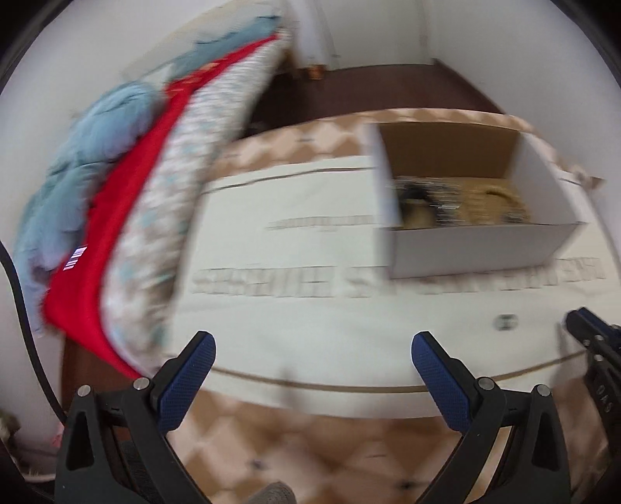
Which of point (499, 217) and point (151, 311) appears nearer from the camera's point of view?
point (499, 217)

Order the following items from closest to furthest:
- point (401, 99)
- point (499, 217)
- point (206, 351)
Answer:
1. point (206, 351)
2. point (499, 217)
3. point (401, 99)

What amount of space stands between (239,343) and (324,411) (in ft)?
0.31

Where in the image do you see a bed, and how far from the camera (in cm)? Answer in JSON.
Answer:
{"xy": [155, 186], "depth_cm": 33.7}

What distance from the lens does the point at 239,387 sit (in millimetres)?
176

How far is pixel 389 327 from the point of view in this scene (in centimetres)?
17.3

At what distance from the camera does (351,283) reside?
7.77 inches

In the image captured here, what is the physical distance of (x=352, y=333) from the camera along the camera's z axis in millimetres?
178

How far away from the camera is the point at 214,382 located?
183 millimetres

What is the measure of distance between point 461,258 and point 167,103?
2.731 ft

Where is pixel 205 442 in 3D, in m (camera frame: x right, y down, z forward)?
(-0.099, 0.164, 0.155)

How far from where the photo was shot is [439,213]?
20.1 cm

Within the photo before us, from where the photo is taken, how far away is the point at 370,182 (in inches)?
9.58

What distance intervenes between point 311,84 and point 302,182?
5.652 ft

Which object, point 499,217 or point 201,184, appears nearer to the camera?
point 499,217

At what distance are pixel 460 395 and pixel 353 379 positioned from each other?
0.11 m

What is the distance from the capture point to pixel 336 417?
150mm

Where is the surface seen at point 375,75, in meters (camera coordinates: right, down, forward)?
(0.476, -1.422, 1.330)
